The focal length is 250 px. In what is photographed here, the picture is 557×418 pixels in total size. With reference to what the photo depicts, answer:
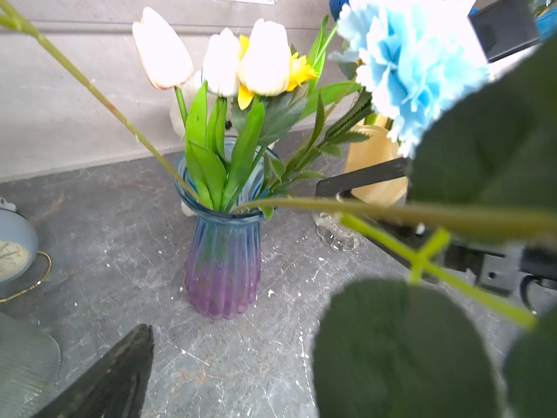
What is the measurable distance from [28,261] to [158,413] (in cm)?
24.4

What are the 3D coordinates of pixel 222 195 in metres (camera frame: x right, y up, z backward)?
(-0.054, 0.012, -0.236)

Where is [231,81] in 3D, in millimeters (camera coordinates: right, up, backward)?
(-37, 92, -187)

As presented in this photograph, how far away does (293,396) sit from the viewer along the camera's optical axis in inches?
12.44

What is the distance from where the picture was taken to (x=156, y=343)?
0.32 meters

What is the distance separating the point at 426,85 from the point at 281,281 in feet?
1.10

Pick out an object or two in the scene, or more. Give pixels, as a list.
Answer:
- rose stem (389, 211)
- ribbed blue-to-purple glass vase (223, 255)

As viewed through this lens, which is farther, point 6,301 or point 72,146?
point 72,146

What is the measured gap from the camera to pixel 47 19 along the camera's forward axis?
328mm

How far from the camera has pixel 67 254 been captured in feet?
1.17

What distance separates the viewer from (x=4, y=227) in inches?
10.92

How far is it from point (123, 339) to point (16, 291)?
383 millimetres

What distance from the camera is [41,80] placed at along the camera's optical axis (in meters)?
0.37

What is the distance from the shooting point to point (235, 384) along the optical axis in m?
0.31

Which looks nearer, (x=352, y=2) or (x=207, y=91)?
(x=352, y=2)

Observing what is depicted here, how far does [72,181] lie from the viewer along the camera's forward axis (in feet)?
1.42

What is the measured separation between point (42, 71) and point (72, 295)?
1.075 ft

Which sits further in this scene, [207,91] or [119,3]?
[119,3]
